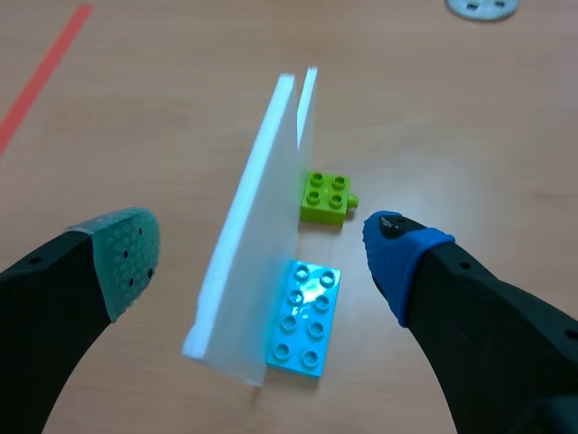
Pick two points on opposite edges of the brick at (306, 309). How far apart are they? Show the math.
True span ≈ 6.3 cm
Endpoints: (292, 371), (316, 265)
Span in the image = √((316 - 292)² + (371 - 265)²) = 109 px
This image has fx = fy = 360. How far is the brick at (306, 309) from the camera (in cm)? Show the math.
Distance = focal length · true span / span in the image = 360 · 6.3 / 109 = 20.8 cm
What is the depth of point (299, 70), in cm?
36.1
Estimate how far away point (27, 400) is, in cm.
7.8
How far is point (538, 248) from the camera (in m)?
0.254
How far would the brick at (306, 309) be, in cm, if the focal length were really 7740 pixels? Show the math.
Distance = focal length · true span / span in the image = 7740 · 6.3 / 109 = 447.4 cm
